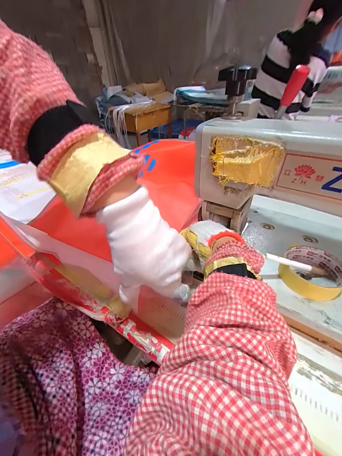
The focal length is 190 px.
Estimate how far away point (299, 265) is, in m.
0.270
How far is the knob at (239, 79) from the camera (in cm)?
24.3
